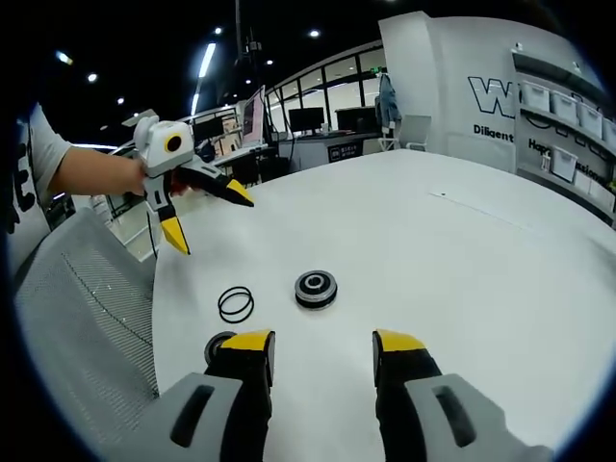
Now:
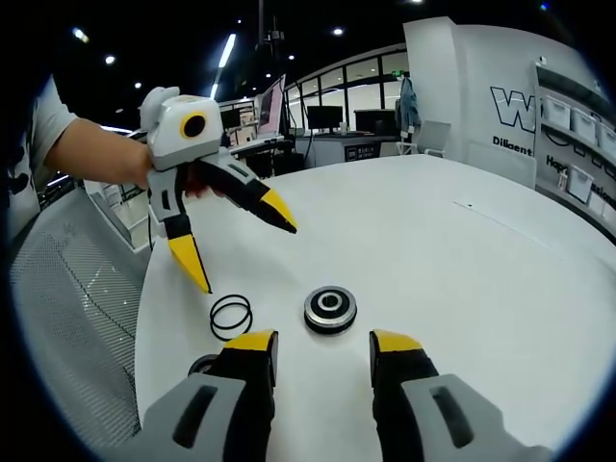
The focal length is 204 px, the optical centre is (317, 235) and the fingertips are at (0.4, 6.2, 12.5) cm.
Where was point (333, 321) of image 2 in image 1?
[318, 296]
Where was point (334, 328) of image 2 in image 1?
[319, 302]
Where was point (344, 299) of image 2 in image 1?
[325, 279]
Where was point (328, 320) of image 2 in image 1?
[314, 295]
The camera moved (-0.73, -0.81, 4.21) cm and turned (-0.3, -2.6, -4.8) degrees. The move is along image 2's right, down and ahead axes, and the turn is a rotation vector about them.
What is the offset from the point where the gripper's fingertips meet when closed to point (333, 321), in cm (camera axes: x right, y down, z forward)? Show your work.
In image 1: (318, 296)
Lens distortion: too large to triangulate
Depth ≈ 14.1 cm
Right of the camera ≈ 1.2 cm
Down from the camera ≈ 6.4 cm
Offset = (right, down, depth) - fingertips = (1.2, 6.4, 14.1) - (0.4, 6.2, 12.5) = (0.8, 0.2, 1.6) cm
If I closed now, would that point be between the fingertips? no
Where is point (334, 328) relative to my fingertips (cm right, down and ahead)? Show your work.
In image 1: (319, 302)
Lens distortion: too large to triangulate
Depth ≈ 14.1 cm
Right of the camera ≈ 1.3 cm
Down from the camera ≈ 7.0 cm
Offset = (right, down, depth) - fingertips = (1.3, 7.0, 14.1) - (0.4, 6.2, 12.5) = (0.9, 0.8, 1.6) cm
If I closed now, would that point be between the fingertips? no
